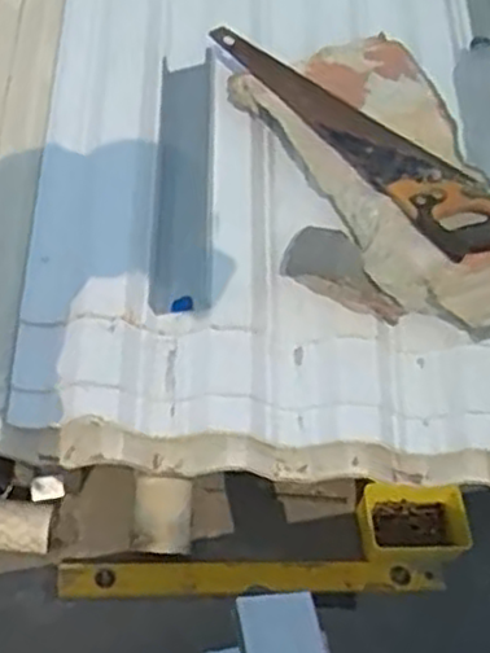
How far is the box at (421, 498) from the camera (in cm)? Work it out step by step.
Endpoints: (358, 522), (469, 522)
Real span ≈ 17.2 cm
Span in pixels = 469 − 358 = 111 px
Focal length ≈ 880 px
Depth = focal length × real span ÷ span in pixels = 880 × 17.2 ÷ 111 = 136.4 cm
